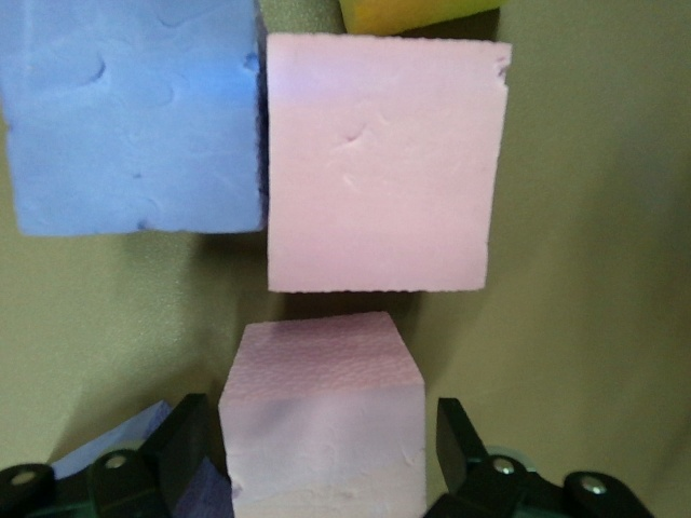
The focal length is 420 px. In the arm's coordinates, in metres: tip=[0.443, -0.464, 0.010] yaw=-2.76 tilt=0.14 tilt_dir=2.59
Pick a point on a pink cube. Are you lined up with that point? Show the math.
Pink cube: at (324, 432)
Going straight down, the gripper lands at: (322, 421)
Error right in the image ≈ 0.000 m
Error up in the image ≈ 0.022 m (as if seen from straight overhead; perspective puts the point's pixel below the landing spot)
Image right, in the arm's axes = (cos(yaw), sin(yaw)) = (cos(-2.76), sin(-2.76)) = (-0.928, -0.372)
Image up, in the arm's axes = (-sin(yaw), cos(yaw)) = (0.372, -0.928)
Move = error right · image right + error up · image up = 0.000 · (-0.928, -0.372) + 0.022 · (0.372, -0.928) = (0.008, -0.020) m
Target = tip + move = (0.443, -0.464) + (0.008, -0.020) = (0.451, -0.484) m
Length of the move = √(0.008² + (-0.020)²) = 0.022 m
Lined up (within 0.02 m)? 0.022 ≥ 0.02, so no
